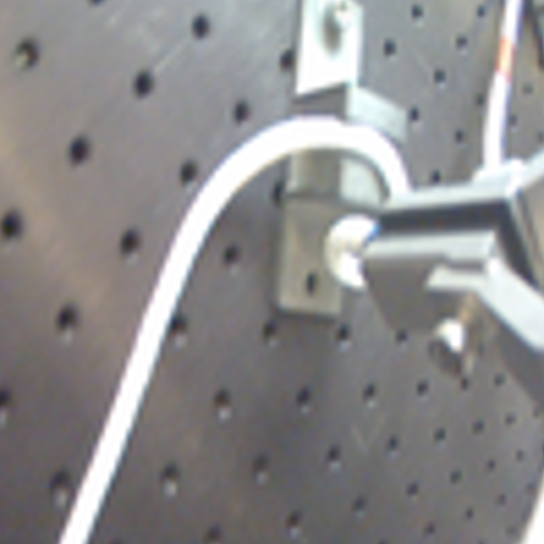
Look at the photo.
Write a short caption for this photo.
White cable looped into a metal fixture

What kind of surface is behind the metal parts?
It is a dark surface with rows of small round holes.

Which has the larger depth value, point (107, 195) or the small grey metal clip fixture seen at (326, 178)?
The small grey metal clip fixture seen at (326, 178) is further away.

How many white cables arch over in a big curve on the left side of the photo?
One white cable arches over in a big curve.

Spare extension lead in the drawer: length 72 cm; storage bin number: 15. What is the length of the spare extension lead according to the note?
The spare extension lead is 72 cm long.

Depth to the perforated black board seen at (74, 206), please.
14.9 centimetres, roughly.

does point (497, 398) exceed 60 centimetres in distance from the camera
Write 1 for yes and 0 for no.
0

